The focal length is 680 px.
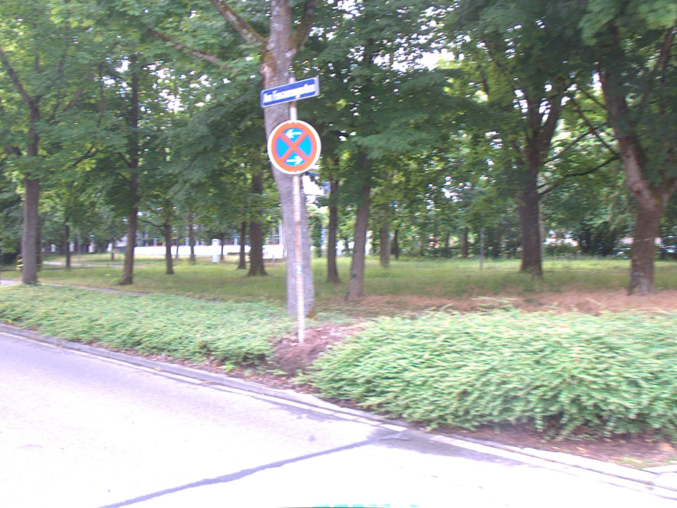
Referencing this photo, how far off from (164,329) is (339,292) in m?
9.79

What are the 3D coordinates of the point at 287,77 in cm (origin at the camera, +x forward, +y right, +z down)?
(967, -72, -238)

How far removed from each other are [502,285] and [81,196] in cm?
1785

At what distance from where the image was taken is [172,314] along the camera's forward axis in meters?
11.1

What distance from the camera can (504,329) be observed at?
6.50 meters

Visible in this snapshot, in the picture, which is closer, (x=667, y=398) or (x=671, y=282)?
(x=667, y=398)

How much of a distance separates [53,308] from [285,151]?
8.27m

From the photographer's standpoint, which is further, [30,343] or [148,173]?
[148,173]

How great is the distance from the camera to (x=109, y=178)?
2540 centimetres

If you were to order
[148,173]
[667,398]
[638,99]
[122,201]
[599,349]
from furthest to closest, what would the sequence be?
[122,201] > [148,173] > [638,99] > [599,349] > [667,398]

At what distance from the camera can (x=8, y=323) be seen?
14412 mm

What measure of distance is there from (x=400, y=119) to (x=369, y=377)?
7.95m

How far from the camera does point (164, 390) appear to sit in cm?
800

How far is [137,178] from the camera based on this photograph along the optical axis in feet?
84.2

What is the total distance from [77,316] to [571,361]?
9.48 meters

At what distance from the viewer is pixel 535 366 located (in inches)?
229

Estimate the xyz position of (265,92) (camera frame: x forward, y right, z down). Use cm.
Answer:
(965, -103, -218)

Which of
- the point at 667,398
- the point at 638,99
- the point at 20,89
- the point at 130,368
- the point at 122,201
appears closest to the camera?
the point at 667,398

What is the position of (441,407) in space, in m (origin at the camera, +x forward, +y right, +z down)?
(6.02, 0.90, 1.29)

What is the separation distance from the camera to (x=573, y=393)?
5.44 metres

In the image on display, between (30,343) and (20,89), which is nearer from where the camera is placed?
(30,343)

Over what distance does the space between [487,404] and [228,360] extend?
158 inches

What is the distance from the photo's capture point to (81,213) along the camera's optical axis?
90.8 feet
